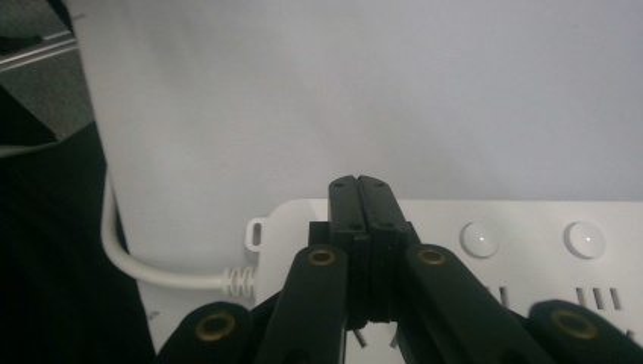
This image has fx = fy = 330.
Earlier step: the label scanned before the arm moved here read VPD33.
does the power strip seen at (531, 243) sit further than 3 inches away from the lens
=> Yes.
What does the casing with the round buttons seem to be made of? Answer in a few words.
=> White plastic
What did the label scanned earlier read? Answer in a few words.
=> It read VPD33
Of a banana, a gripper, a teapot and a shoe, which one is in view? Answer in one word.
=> Gripper
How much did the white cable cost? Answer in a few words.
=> Can't tell from the photo
